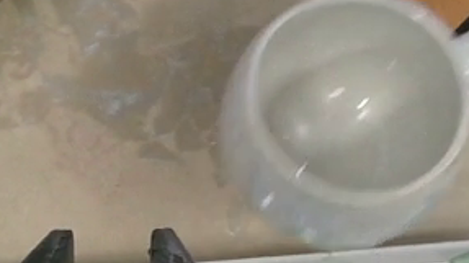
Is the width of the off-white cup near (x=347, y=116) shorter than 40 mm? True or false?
false

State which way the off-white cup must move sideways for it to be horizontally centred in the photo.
left

